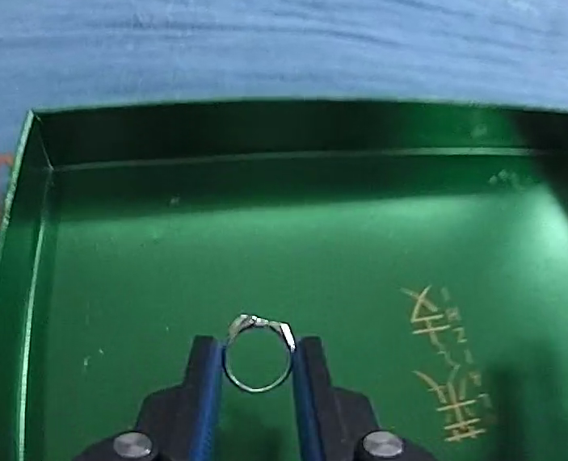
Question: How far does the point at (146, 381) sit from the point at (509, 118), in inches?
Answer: 8.3 in.

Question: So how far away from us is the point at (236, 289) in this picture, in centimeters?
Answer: 18.1 cm.

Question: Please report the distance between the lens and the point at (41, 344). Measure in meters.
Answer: 0.155 m.

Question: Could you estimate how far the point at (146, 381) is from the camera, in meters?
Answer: 0.154 m.

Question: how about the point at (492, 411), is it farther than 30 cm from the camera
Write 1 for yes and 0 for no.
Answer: 0

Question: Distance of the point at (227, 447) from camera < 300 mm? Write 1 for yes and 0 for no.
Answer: 1

